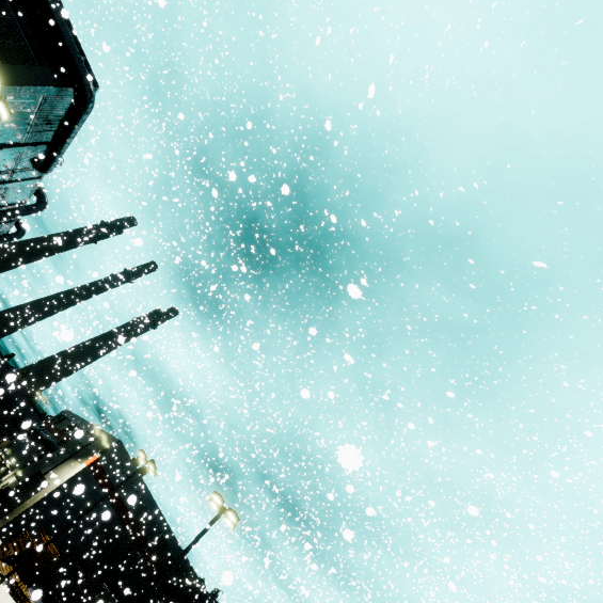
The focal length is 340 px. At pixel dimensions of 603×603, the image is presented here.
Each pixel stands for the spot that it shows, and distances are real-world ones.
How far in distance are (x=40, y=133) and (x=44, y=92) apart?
610 centimetres

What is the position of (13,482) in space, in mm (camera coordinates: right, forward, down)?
(-30133, 35852, 18913)

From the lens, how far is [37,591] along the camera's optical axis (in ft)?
13.7

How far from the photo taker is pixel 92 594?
27.8 m

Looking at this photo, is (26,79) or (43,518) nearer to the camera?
(26,79)

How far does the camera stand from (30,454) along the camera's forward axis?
4123 cm

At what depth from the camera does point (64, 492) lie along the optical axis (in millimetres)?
32173

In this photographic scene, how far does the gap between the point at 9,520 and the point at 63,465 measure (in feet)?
21.2

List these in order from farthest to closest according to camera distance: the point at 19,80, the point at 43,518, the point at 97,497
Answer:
the point at 97,497 > the point at 43,518 > the point at 19,80

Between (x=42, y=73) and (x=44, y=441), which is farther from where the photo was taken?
(x=44, y=441)

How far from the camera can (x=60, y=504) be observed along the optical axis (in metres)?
32.1

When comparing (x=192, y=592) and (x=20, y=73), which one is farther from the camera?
(x=192, y=592)

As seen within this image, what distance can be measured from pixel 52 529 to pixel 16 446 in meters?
20.0

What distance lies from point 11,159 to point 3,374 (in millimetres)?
72309

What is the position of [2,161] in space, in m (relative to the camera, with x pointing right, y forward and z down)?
(-21.83, 24.60, -10.25)

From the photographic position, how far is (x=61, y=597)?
31.7m

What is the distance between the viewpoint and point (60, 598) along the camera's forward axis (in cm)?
3163

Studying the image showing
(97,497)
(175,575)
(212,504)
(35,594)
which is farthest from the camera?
(175,575)

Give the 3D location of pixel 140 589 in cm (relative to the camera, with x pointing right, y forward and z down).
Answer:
(-1704, 3658, 3041)

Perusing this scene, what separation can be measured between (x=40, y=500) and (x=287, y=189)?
3994cm

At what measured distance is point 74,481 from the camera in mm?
32758

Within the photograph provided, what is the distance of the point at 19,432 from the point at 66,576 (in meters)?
62.1

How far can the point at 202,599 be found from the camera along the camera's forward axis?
40.6 meters
